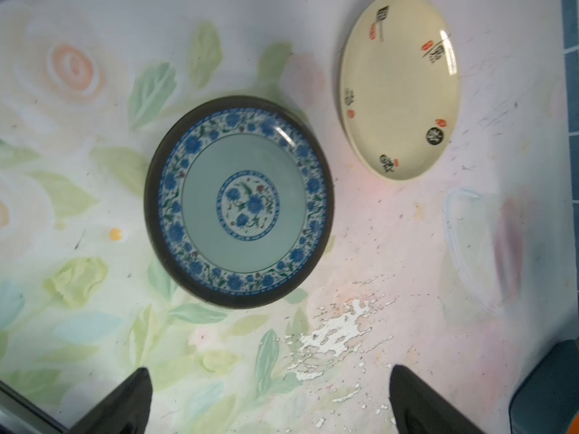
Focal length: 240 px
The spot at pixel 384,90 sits 25.9cm from the camera.
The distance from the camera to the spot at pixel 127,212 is 16.5cm.
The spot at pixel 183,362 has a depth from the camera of 19.3cm.
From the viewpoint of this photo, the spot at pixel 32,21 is 13.8cm away.
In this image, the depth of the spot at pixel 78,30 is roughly 14.8cm.
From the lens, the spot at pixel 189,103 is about 17.9cm away.
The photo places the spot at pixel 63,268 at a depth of 15.1cm.
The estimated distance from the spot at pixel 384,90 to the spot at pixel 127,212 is 25.5cm.
